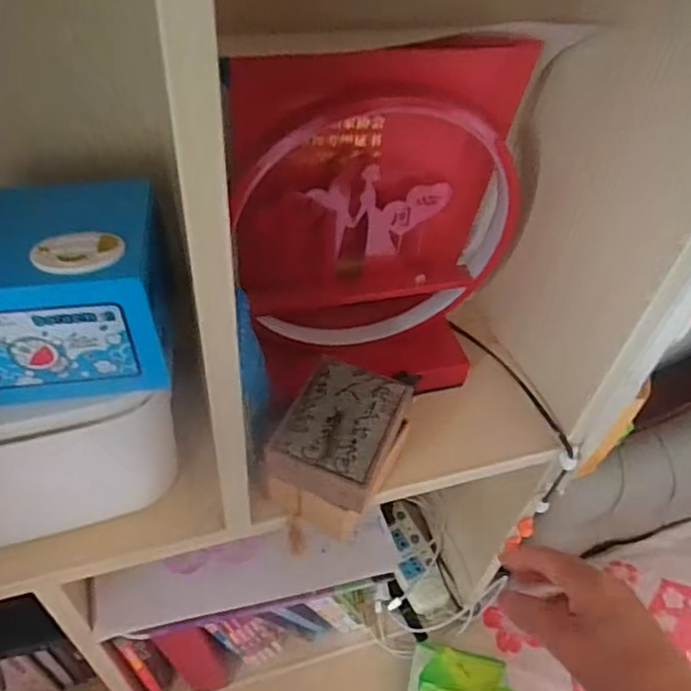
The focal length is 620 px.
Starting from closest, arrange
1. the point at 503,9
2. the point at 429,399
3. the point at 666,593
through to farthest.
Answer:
the point at 503,9, the point at 429,399, the point at 666,593

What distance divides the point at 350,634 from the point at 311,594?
0.942ft

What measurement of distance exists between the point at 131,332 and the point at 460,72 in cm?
28.2

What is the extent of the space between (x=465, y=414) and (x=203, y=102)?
0.42 meters

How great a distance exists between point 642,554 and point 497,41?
1105 millimetres

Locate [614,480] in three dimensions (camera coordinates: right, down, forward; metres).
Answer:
(0.457, 0.229, 1.048)

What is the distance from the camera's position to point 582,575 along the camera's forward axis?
1.254 ft

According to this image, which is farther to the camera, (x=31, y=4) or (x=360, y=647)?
(x=360, y=647)

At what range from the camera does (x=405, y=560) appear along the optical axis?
922 millimetres

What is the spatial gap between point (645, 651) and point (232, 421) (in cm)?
27.2

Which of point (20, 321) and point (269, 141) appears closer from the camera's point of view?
point (20, 321)

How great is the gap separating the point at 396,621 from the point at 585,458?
44.5 cm

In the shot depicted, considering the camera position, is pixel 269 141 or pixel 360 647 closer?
pixel 269 141

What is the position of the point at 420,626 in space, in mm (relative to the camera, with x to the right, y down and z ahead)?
(107, 399, 877)

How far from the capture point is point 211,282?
298 mm

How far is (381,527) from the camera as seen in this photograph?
2.180 feet

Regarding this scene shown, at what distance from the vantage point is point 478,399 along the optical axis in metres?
0.59

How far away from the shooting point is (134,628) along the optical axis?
1.870 feet

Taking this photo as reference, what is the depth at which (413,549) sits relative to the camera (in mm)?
929

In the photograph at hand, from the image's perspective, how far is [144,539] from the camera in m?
0.50

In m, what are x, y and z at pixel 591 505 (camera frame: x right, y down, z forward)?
(0.438, 0.285, 1.100)

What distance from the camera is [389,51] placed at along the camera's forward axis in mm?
405

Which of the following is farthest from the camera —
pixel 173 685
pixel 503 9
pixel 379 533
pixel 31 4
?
pixel 173 685
